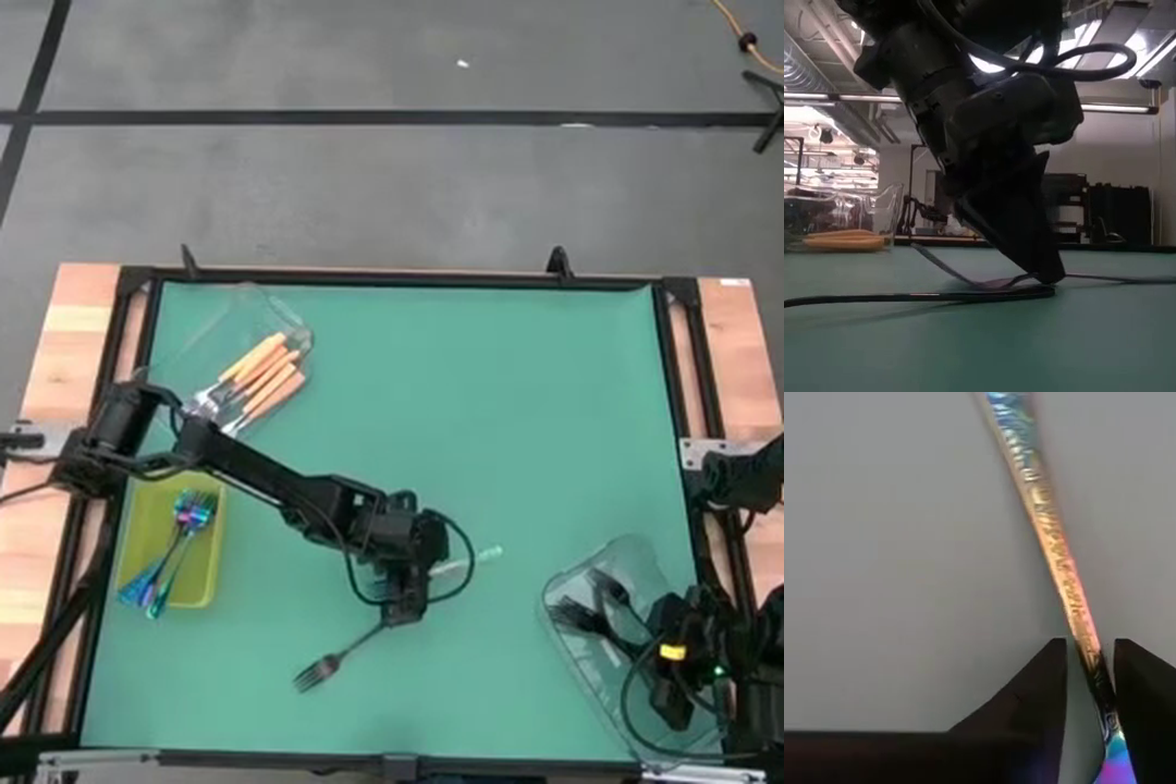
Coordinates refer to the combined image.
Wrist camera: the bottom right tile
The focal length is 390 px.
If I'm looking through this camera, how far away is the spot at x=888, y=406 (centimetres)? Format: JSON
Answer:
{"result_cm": 11.5}
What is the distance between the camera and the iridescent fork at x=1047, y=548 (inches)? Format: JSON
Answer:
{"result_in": 4.1}
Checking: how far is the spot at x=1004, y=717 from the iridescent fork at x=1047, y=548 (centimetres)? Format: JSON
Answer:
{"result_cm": 5.4}
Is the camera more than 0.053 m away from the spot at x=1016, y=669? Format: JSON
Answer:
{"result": true}
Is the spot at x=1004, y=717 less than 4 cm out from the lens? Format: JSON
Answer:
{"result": false}
